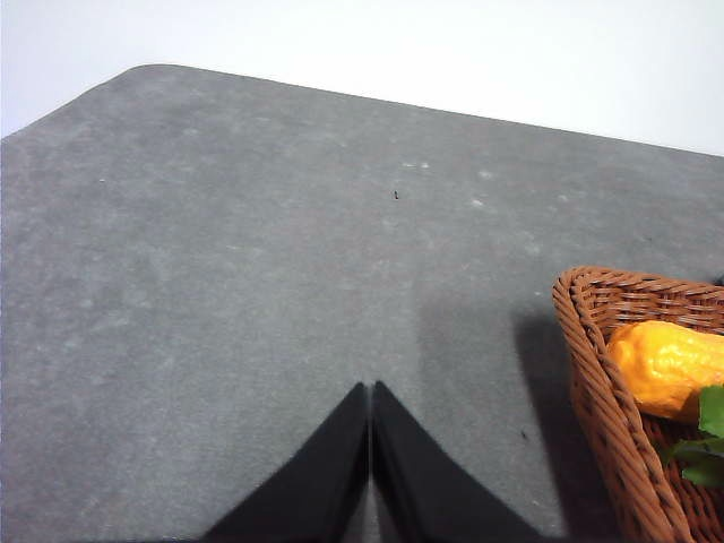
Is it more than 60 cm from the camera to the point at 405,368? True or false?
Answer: False
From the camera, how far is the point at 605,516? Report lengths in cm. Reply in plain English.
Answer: From the viewpoint of this photo, the point at 605,516 is 24.0 cm away.
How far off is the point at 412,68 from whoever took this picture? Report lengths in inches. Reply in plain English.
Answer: The range from the camera to the point at 412,68 is 27.2 in.
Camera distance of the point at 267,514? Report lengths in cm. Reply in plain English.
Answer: The point at 267,514 is at a depth of 7.3 cm.
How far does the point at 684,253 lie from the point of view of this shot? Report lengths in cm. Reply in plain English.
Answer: The point at 684,253 is at a depth of 47.3 cm.
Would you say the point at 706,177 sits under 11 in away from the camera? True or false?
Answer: False
